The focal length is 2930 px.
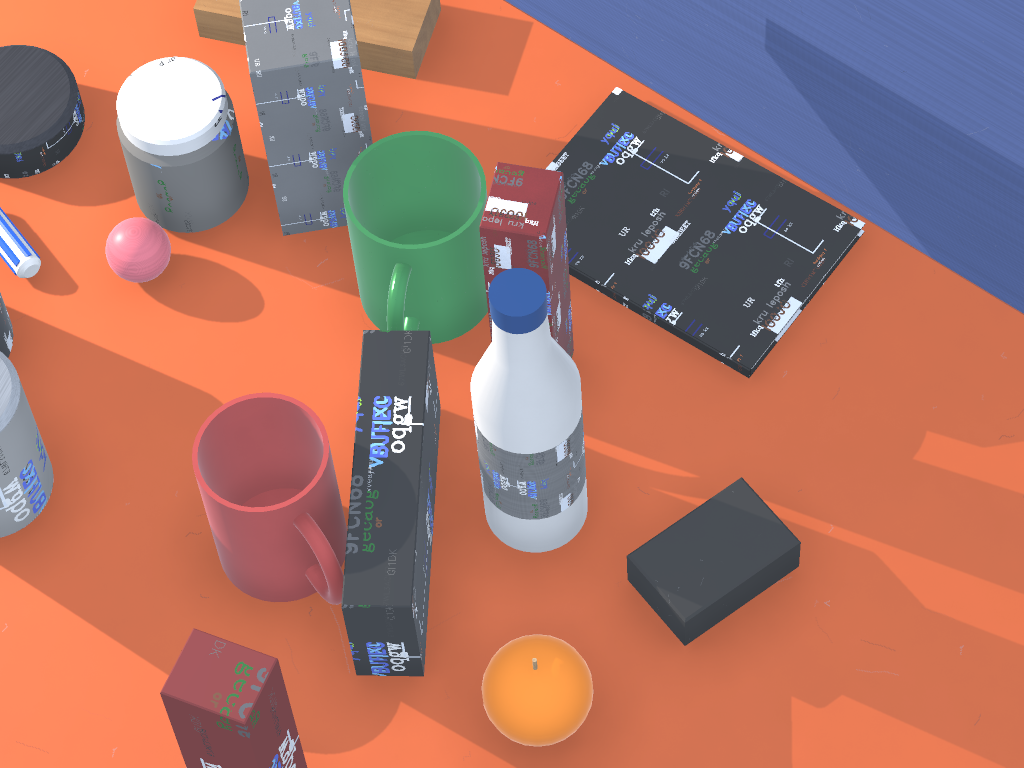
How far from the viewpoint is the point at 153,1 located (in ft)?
6.279

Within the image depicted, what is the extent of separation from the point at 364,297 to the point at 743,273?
0.230 m

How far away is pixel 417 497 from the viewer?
1612mm

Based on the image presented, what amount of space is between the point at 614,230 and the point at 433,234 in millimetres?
112

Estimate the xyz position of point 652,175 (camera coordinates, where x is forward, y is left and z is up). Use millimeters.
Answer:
(1811, -87, 129)

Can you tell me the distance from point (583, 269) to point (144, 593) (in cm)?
33.1

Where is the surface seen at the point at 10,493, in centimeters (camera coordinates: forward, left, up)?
(167.5, 28.7, -6.3)

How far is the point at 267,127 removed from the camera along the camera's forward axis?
1.716 meters

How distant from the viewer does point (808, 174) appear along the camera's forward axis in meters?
2.361

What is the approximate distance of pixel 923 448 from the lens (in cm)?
171.3

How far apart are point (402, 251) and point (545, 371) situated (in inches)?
6.63

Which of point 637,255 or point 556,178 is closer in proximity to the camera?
point 556,178

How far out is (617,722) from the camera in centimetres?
163.2

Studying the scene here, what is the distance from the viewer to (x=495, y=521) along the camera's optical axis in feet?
5.512

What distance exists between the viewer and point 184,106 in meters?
1.748

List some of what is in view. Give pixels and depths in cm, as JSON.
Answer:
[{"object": "box", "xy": [307, 104], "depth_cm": 170.3}, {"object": "bottle", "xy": [528, 422], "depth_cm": 156.7}]

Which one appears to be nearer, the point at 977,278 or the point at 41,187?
the point at 41,187

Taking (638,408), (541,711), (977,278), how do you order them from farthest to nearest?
(977,278) → (638,408) → (541,711)
